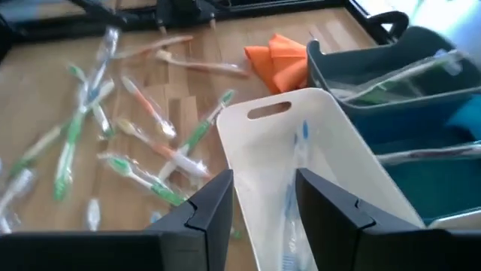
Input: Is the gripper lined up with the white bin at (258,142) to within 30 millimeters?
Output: No.
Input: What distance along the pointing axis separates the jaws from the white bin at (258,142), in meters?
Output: 0.211 meters.
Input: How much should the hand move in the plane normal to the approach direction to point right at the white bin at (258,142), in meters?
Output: 0.006 meters right and 0.070 meters down.
